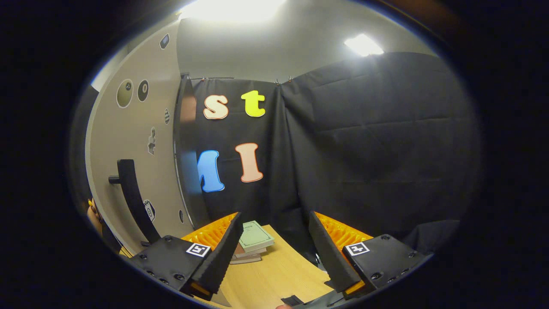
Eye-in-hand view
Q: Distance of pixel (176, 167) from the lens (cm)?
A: About 30.4 centimeters
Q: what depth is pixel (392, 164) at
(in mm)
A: About 476 millimeters
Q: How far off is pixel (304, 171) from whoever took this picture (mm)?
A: About 853 millimeters
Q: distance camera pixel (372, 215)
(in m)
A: About 0.539 meters
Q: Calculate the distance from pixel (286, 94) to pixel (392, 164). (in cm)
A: About 88.9 centimeters
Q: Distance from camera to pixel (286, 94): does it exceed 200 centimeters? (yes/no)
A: No
